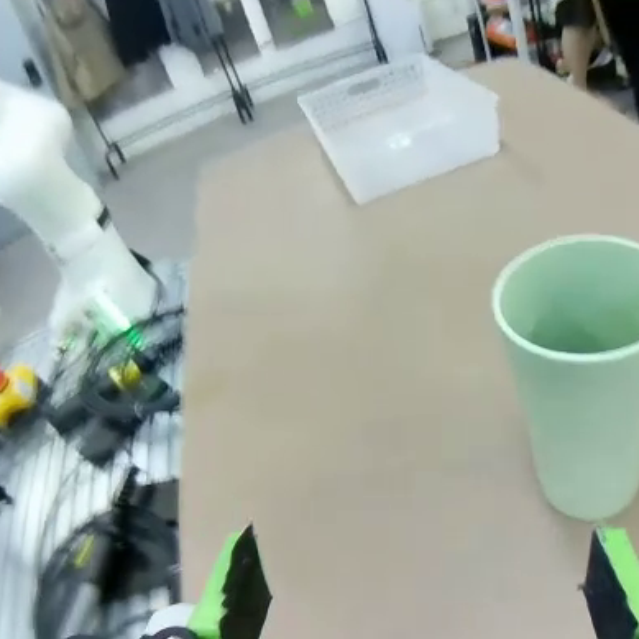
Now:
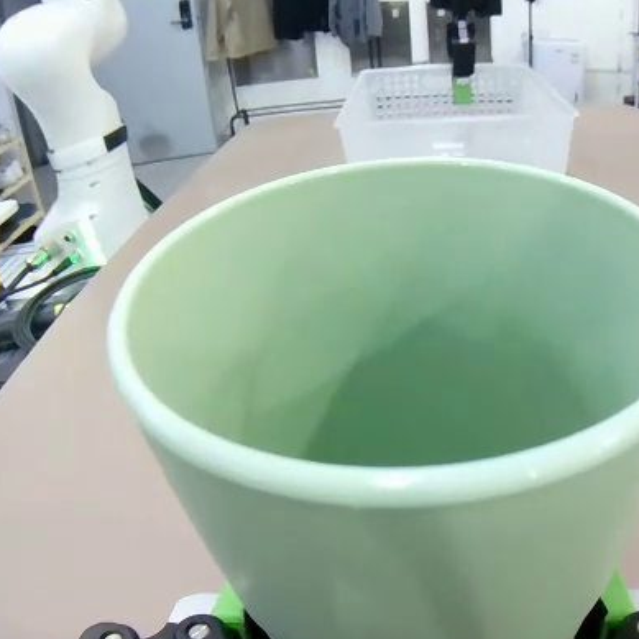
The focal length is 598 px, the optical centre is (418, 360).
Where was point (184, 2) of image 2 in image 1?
[28, 62]
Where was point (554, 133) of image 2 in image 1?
[485, 115]
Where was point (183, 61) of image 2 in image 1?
hidden
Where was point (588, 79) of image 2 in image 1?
[427, 10]
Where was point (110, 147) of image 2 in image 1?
[103, 226]
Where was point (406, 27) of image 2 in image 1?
[242, 14]
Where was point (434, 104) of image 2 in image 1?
[360, 104]
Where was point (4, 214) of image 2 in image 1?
out of view
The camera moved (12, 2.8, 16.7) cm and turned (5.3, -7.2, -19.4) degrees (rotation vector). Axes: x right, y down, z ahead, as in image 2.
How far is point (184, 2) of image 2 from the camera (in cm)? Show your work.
Match in image 1: (28, 62)
Lens distortion: too large to triangulate
Estimated depth ≈ 295.6 cm
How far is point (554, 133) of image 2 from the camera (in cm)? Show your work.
Match in image 1: (485, 115)
Lens distortion: too large to triangulate
Estimated depth ≈ 48.8 cm
